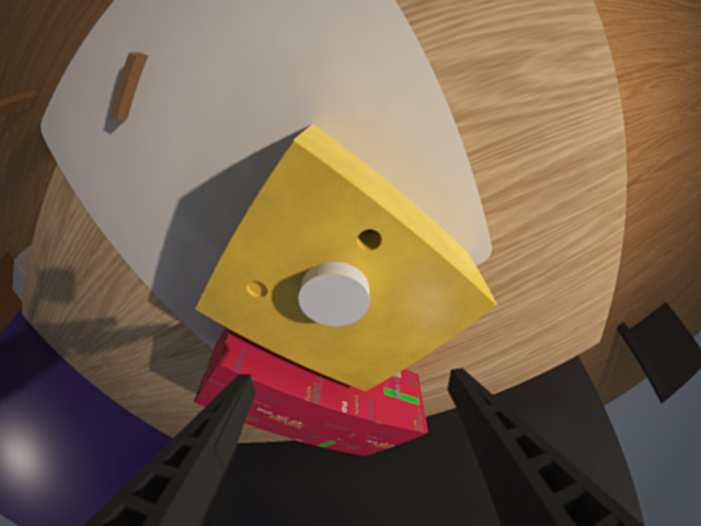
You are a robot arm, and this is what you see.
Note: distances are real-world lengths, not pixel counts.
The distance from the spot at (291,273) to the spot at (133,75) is 7.5 inches.
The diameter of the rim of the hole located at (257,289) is 0.5 inches.
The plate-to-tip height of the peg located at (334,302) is 0.4 inches.
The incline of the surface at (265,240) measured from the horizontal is 0 degrees.
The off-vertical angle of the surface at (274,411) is 90 degrees.
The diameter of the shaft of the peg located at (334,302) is 1.6 inches.
